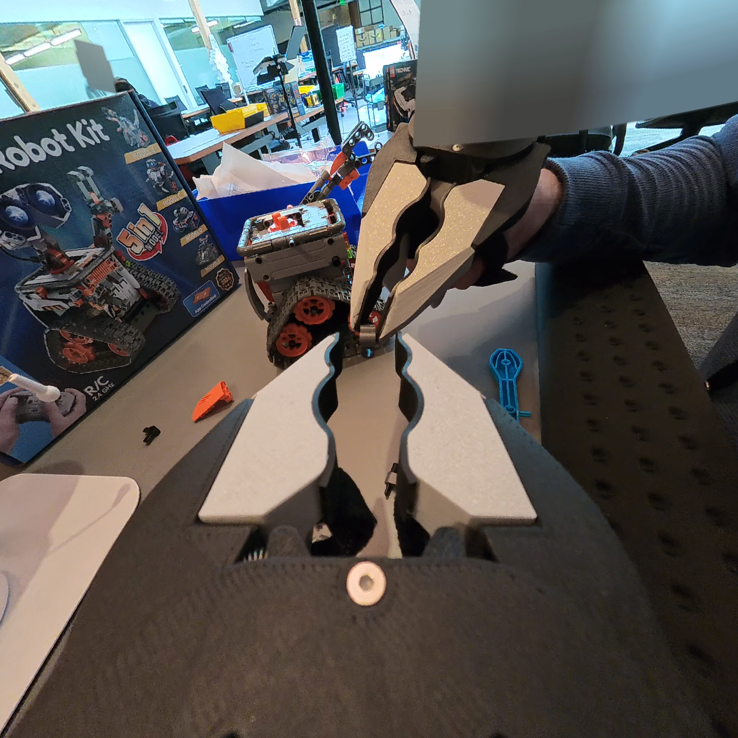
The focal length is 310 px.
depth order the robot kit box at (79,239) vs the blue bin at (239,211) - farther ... The blue bin.
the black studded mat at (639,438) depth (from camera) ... 19 centimetres.
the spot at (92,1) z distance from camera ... 453 centimetres.
